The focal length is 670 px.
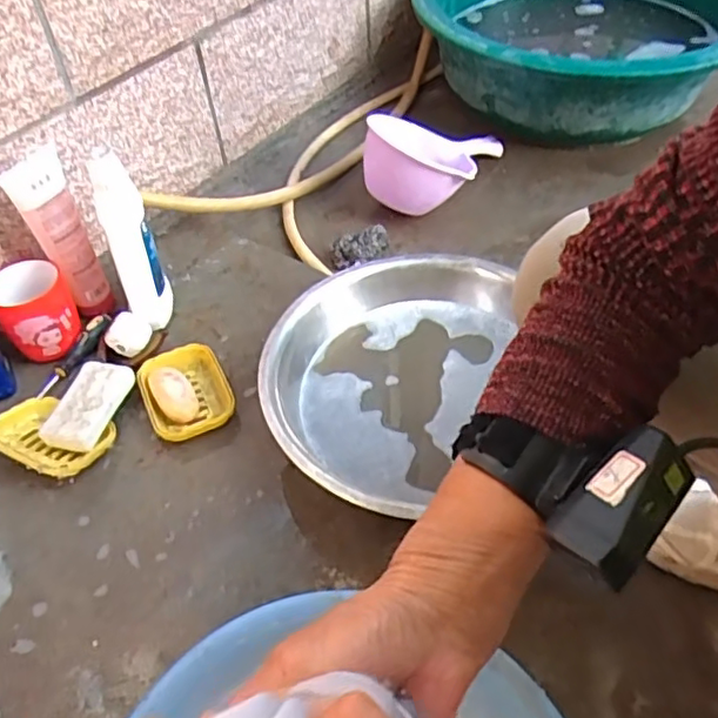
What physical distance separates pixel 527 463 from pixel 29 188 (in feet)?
2.06

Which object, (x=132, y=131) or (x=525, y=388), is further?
(x=132, y=131)

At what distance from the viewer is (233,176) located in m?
1.05

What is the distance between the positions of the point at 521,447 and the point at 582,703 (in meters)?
0.34

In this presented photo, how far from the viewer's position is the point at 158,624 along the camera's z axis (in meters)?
0.60

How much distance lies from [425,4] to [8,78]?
2.324 ft

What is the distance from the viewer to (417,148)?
3.247 ft

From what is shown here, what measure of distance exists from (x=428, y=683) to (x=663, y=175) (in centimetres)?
24.0

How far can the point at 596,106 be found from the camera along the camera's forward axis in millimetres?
1050

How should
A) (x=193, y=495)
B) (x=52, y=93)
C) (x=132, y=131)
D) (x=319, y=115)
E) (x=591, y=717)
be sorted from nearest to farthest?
(x=591, y=717)
(x=193, y=495)
(x=52, y=93)
(x=132, y=131)
(x=319, y=115)

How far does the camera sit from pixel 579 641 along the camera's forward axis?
0.57m

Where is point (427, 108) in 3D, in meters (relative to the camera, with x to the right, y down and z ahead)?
(0.126, -0.467, 1.231)

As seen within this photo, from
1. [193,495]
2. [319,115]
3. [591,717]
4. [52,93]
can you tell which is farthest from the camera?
[319,115]

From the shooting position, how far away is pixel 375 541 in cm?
63.7

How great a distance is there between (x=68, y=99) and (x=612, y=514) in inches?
30.35

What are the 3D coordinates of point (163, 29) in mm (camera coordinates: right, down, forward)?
(-253, -426, 838)

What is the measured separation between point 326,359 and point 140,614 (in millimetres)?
313

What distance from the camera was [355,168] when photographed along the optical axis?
1.11 metres

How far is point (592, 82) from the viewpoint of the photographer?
39.59 inches

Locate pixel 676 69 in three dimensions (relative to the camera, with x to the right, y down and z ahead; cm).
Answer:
(46.1, -42.1, 97.1)

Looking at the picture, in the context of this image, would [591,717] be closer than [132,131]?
Yes

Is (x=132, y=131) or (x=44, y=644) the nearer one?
(x=44, y=644)

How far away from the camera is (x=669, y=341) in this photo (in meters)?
0.33
